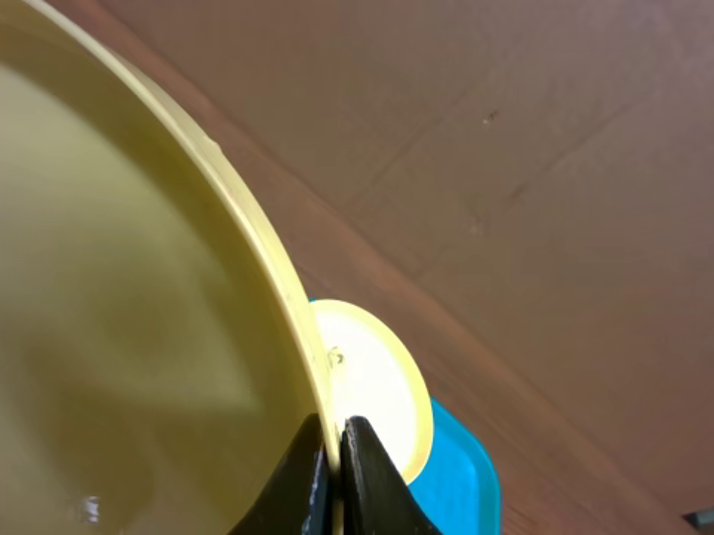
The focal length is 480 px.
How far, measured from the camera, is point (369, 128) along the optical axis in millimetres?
631

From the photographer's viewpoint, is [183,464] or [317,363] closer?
[317,363]

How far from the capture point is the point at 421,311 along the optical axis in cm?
68.9

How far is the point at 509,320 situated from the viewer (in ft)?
2.416

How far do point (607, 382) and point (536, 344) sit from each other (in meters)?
0.130

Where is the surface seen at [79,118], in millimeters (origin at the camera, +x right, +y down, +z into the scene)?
(-61, -33, 102)

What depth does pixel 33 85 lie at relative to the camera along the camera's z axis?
10.4 cm

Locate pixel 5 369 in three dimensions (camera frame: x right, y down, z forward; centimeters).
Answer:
(-10.1, 2.9, 13.3)

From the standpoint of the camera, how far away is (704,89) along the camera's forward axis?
21.59 inches

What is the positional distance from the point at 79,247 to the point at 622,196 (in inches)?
25.62

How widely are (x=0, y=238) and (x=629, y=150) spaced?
645 millimetres

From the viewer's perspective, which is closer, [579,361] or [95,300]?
[95,300]

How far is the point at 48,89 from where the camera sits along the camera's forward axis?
0.103 metres

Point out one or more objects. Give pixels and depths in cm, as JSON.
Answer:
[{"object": "yellow-green plate", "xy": [42, 297], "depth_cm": 12.2}]

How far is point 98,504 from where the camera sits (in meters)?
0.132

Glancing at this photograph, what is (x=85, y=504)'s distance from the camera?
134mm

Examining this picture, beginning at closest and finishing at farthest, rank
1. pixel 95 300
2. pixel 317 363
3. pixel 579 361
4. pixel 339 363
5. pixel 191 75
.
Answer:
pixel 317 363
pixel 95 300
pixel 339 363
pixel 191 75
pixel 579 361

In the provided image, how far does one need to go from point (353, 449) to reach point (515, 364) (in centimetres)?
75.2
